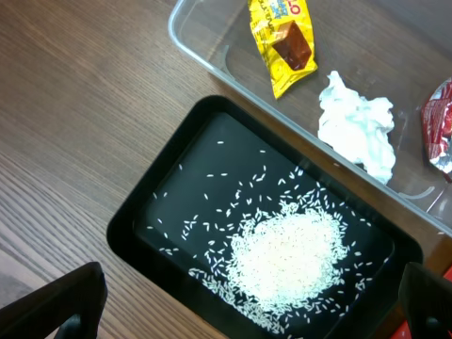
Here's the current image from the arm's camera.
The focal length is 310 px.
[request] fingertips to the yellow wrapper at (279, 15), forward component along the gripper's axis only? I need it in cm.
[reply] 23 centimeters along the approach axis.
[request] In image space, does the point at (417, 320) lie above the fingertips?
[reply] No.
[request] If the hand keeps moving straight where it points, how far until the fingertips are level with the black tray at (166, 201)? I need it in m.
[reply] Roughly 0.21 meters ahead of the tips.
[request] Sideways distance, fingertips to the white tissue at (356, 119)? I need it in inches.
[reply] I'd say 4 inches right.
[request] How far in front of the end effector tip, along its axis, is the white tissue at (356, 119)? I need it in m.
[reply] 0.22 meters.
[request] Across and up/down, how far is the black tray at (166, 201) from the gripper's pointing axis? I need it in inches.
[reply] The gripper should go 4 inches left and 4 inches down.
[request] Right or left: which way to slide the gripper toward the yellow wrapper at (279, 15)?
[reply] Right, that's it.
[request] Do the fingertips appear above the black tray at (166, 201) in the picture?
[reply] No.
